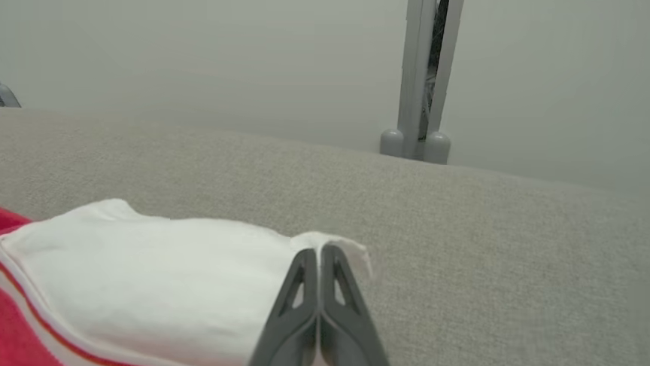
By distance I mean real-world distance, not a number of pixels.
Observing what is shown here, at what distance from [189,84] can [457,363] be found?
0.686 meters

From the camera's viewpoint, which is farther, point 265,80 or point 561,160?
point 265,80

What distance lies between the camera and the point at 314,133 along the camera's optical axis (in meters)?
0.687

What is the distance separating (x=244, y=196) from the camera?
0.295m

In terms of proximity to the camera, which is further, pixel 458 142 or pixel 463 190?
pixel 458 142

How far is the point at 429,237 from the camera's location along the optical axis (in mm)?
254

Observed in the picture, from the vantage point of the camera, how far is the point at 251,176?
0.320 metres

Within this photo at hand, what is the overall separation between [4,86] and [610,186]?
4.240ft

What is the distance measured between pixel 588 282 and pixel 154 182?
32.5cm

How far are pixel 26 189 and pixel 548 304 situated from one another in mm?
408

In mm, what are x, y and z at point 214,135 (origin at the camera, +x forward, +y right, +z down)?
(400, -119, -49)

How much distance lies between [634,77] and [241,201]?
50.8 centimetres

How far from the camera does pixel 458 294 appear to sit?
0.696 ft

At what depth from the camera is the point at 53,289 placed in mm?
121

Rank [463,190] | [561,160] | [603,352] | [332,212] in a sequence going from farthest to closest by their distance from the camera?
[561,160] > [463,190] > [332,212] > [603,352]

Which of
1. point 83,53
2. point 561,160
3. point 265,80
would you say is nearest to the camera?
point 561,160

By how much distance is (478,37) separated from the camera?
51.8 cm

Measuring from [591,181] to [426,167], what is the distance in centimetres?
38.8

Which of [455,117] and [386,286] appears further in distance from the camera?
[455,117]

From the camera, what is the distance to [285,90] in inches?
25.80

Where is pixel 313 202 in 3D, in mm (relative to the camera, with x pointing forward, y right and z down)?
(288, -10, 15)

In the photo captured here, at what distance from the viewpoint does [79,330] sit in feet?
0.373

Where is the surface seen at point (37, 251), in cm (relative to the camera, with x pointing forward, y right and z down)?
(13.2, -10.7, 2.5)
